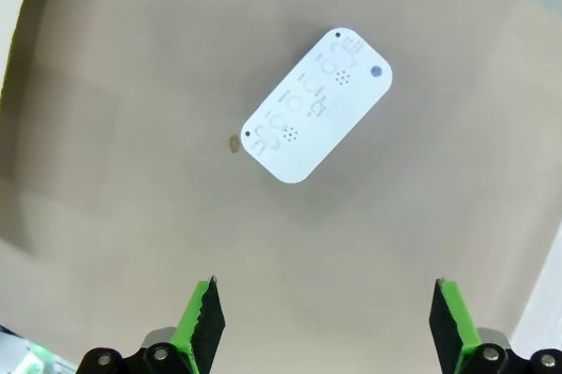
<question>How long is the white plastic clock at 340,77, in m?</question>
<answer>about 0.134 meters</answer>
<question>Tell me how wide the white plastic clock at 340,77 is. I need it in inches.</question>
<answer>about 2.7 inches</answer>
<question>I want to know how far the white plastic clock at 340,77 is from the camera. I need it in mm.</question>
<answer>about 308 millimeters</answer>
